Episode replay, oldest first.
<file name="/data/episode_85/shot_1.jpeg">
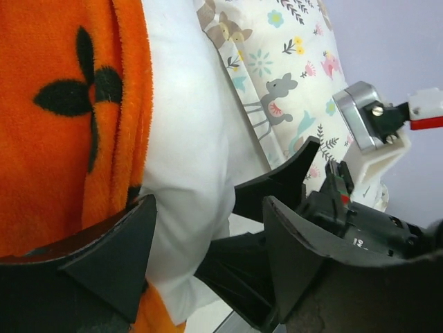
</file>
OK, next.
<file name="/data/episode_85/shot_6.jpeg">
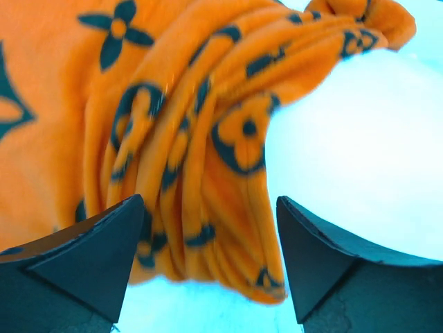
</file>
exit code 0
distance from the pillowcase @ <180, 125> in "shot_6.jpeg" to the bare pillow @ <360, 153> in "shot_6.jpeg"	155 mm
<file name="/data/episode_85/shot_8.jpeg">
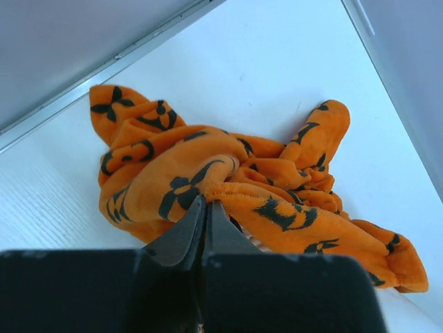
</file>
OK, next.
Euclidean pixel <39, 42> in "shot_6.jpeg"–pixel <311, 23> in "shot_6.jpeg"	207 mm
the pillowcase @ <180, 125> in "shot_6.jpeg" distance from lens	174 mm
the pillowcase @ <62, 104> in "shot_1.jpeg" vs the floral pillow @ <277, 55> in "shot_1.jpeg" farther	the floral pillow
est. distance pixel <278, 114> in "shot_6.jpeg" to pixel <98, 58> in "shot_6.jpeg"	136 mm
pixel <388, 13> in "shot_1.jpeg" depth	467 mm
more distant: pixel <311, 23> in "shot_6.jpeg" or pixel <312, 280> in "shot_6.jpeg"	pixel <311, 23> in "shot_6.jpeg"
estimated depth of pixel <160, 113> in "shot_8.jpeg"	302 mm
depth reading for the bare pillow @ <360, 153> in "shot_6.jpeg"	229 mm
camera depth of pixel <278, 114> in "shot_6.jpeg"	212 mm
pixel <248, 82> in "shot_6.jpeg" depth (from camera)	191 mm
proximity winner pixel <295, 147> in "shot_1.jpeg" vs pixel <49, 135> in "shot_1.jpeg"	pixel <49, 135> in "shot_1.jpeg"
